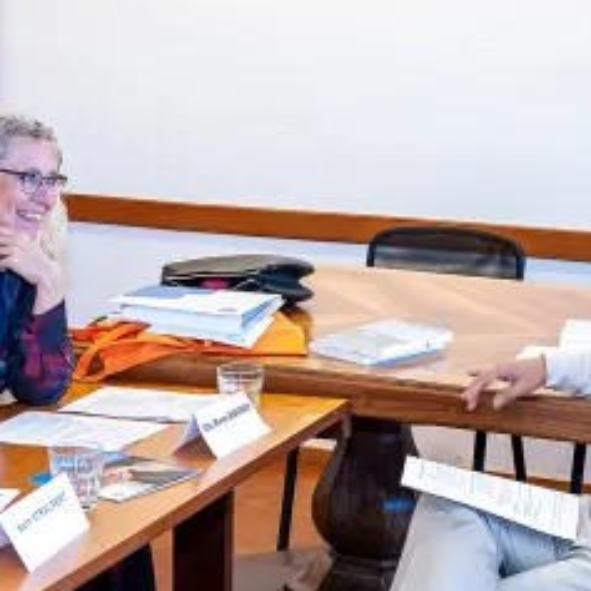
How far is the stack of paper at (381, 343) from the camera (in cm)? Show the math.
Opposite edges: (310, 352), (452, 334)
Actual size ≈ 27.9 cm
Size in pixels = sqrt((452 - 310)^2 + (352 - 334)^2) = 143 px
Focal length ≈ 1490 px
Distance = focal length * actual size / size in pixels = 1490 * 27.9 / 143 = 290.7 cm
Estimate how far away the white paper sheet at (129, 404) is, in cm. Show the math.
Opposite edges: (59, 411), (217, 395)
Actual size ≈ 28.0 cm
Size in pixels = sqrt((217 - 59)^2 + (411 - 395)^2) = 159 px
Distance = focal length * actual size / size in pixels = 1490 * 28.0 / 159 = 262.4 cm
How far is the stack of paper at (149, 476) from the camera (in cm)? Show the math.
Opposite edges: (107, 460), (197, 475)
Actual size ≈ 13.2 cm
Size in pixels = sqrt((197 - 107)^2 + (475 - 460)^2) = 91 px
Distance = focal length * actual size / size in pixels = 1490 * 13.2 / 91 = 216.1 cm
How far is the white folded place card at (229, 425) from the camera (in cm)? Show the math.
Opposite edges: (177, 449), (256, 407)
Actual size ≈ 14.2 cm
Size in pixels = sqrt((256 - 177)^2 + (449 - 407)^2) = 89 px
Distance = focal length * actual size / size in pixels = 1490 * 14.2 / 89 = 237.7 cm
